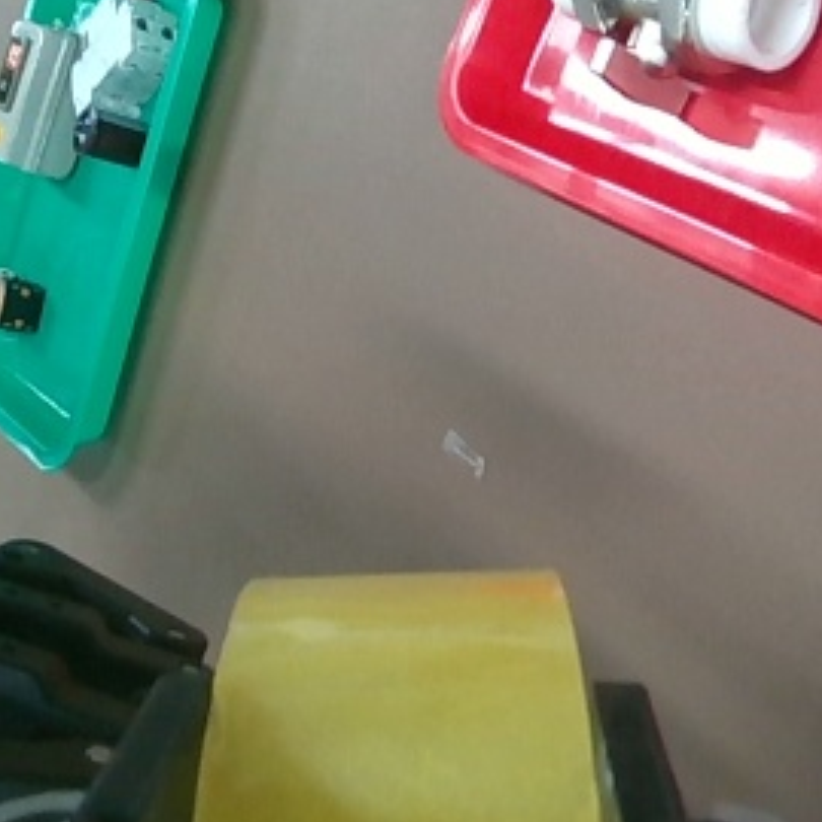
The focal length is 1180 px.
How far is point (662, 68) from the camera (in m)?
0.422
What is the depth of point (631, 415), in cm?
43.9
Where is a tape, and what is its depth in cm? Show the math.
Position in the image: (391, 756)
Edges: (196, 806), (619, 806)
Span in the image = 619 - 196 = 423 px
Actual span: about 5.0 cm
Depth = focal length * actual span / span in the image = 1180 * 5.0 / 423 = 13.9 cm
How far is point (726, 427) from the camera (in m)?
0.408
